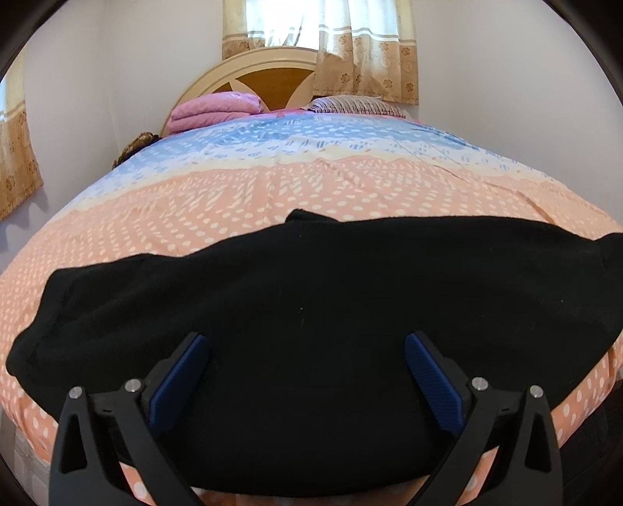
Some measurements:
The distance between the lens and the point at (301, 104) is 1.456 m.
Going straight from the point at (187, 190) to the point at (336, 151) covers 0.274 m.
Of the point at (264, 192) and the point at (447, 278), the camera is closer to the point at (447, 278).
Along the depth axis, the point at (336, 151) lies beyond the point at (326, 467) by 0.343 m.
